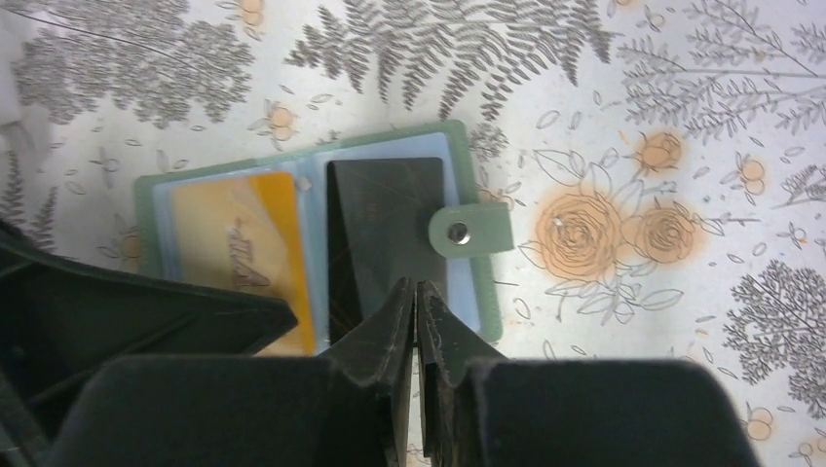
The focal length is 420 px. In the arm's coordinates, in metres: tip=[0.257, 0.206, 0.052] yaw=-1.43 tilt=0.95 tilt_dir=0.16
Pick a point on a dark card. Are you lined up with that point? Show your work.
Dark card: at (386, 192)
Where the gripper would land, going straight down: (419, 284)
Offset right in the picture ≈ -0.014 m
Offset up in the picture ≈ 0.041 m
Picture right, in the arm's axes = (cos(yaw), sin(yaw)) = (cos(-1.43), sin(-1.43)) = (0.140, -0.990)
Picture up, in the arm's axes = (-sin(yaw), cos(yaw)) = (0.990, 0.140)
Move = offset right × picture right + offset up × picture up = -0.014 × (0.140, -0.990) + 0.041 × (0.990, 0.140) = (0.039, 0.020) m
Target = tip + move = (0.257, 0.206) + (0.039, 0.020) = (0.296, 0.226) m
Distance to move = √(0.039² + 0.020²) = 0.044 m
Lined up (within 0.02 m)? 0.044 ≥ 0.02, so no
